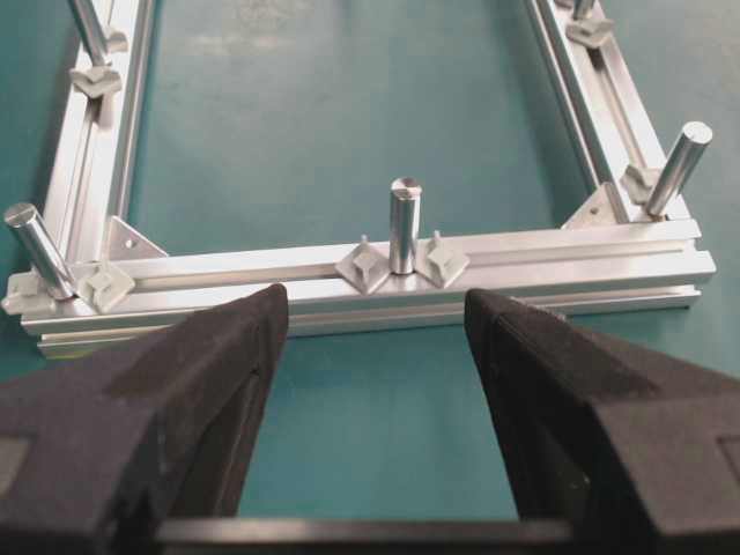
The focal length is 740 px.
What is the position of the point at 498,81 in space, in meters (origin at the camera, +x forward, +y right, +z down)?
(0.433, 0.084, -0.113)

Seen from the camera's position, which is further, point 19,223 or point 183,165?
point 183,165

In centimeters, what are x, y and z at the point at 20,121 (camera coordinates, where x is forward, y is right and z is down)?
(41.7, -19.2, -8.6)

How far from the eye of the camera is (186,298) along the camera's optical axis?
318 mm

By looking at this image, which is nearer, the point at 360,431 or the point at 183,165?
the point at 360,431

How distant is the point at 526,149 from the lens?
401 mm

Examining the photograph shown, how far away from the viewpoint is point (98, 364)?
102 mm

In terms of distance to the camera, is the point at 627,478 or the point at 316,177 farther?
the point at 316,177

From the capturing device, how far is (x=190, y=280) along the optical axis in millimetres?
326

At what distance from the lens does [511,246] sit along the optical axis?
12.88 inches

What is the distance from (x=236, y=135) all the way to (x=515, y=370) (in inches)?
12.42

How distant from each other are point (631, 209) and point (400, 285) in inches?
4.56

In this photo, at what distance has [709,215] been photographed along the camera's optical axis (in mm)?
370

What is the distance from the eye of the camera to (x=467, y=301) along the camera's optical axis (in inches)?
6.31

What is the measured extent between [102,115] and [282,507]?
0.225 metres

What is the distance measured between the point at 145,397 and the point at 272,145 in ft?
1.071

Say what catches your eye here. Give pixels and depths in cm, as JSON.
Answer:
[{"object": "pin", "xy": [405, 222], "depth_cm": 29.1}]

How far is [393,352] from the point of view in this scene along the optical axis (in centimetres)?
33.2
